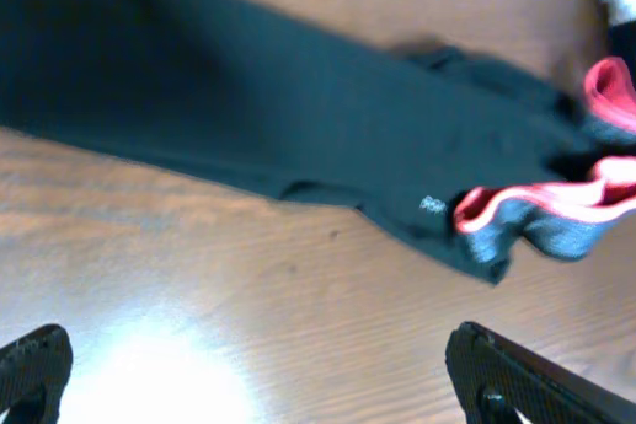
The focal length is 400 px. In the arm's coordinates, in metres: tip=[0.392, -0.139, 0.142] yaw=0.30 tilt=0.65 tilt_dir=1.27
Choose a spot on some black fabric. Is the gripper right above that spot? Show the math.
Black fabric: at (158, 74)
Going straight down, the gripper lands at: (158, 275)
Error right in the picture ≈ -0.004 m
Error up in the picture ≈ 0.119 m
Picture right, in the arm's axes = (cos(yaw), sin(yaw)) = (cos(0.30), sin(0.30)) = (0.955, 0.296)
Picture up, in the arm's axes = (-sin(yaw), cos(yaw)) = (-0.296, 0.955)
Move = error right * picture right + error up * picture up = -0.004 * (0.955, 0.296) + 0.119 * (-0.296, 0.955) = (-0.039, 0.112) m
New position = tip + move = (0.392, -0.139) + (-0.039, 0.112) = (0.353, -0.027) m
Distance to move = sqrt((-0.039)^2 + 0.112^2) = 0.119 m
Lined up (within 0.02 m)? 0.119 >= 0.02, so no
